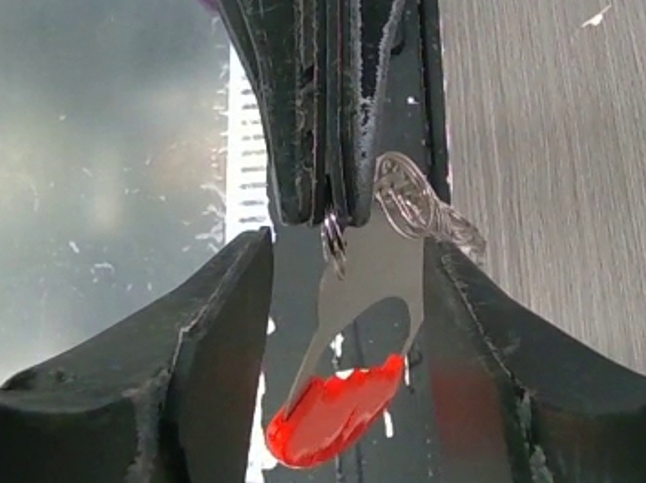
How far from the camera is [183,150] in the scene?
468mm

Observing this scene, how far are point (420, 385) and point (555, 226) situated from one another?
0.12m

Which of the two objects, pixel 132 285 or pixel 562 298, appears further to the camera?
pixel 132 285

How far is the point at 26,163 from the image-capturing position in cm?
48.8

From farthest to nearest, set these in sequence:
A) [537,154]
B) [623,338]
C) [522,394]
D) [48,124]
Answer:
[48,124], [537,154], [623,338], [522,394]

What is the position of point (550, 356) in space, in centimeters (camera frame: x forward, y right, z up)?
(8.5, 2.7, -1.3)

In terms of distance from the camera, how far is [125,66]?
49.0 centimetres

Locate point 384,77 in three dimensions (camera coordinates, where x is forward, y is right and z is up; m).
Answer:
(0.125, 0.011, 0.029)

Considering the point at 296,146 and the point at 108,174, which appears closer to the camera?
the point at 296,146

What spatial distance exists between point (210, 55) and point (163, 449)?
1.431 ft

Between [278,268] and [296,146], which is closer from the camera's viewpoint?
[296,146]

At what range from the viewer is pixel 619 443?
47 millimetres

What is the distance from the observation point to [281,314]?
0.43 meters

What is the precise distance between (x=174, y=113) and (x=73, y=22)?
111 millimetres

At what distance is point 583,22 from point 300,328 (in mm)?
260

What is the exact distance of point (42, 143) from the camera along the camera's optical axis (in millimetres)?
489

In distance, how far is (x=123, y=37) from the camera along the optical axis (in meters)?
0.49

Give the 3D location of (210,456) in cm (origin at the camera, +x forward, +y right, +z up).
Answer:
(9.5, -1.4, -2.7)

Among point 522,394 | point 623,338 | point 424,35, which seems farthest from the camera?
point 424,35

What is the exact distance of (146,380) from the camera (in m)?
0.08

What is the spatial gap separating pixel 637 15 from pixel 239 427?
1.355ft

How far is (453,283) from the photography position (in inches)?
4.51

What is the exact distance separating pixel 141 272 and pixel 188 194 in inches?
2.24
